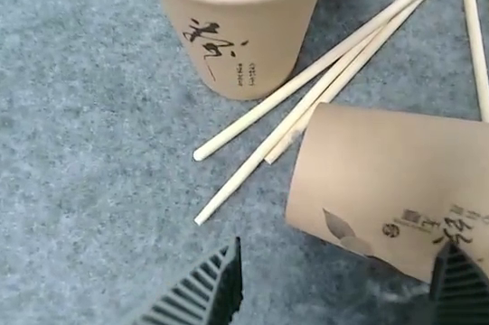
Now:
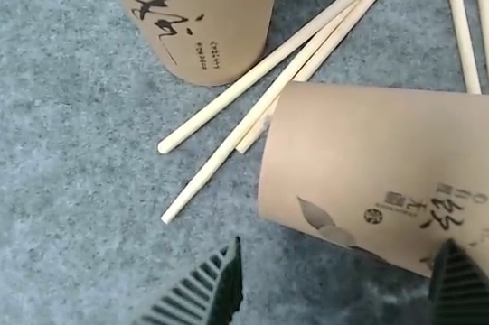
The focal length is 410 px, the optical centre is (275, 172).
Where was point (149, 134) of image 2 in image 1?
[185, 142]
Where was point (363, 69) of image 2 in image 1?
[385, 91]
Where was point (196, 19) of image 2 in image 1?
[241, 44]
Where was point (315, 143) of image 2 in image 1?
[343, 160]
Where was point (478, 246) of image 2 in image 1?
[485, 261]
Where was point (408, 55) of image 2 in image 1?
[426, 79]
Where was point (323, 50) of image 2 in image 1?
[348, 71]
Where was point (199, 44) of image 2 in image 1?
[239, 65]
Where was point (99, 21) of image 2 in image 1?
[144, 36]
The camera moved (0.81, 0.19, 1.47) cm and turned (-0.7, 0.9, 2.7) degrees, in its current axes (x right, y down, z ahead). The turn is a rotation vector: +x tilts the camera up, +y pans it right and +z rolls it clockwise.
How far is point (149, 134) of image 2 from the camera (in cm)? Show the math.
In image 1: (185, 142)
Lens distortion: small
With the camera's turn undone = (185, 142) rotated by (0.7, -0.9, -2.7) degrees = (177, 141)
Disparity in x = 177 − 149 = 28 px
Pixels from centre = 177 − 275 = -98 px
Depth = (focal length × move right − pixels from centre × move ahead) ÷ disparity = (410 × 0.81 − (-98) × 1.47) ÷ 28 = (332.1 − (-144.06)) ÷ 28 = 476.16 ÷ 28 = 17.0 cm
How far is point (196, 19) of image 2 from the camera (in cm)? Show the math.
In image 1: (241, 44)
Lens distortion: small
With the camera's turn undone = (241, 44) rotated by (0.7, -0.9, -2.7) degrees = (228, 40)
Disparity in x = 228 − 196 = 32 px
Pixels from centre = 228 − 275 = -47 px
Depth = (focal length × move right − pixels from centre × move ahead) ÷ disparity = (410 × 0.81 − (-47) × 1.47) ÷ 32 = (332.1 − (-69.09)) ÷ 32 = 401.19 ÷ 32 = 12.5 cm
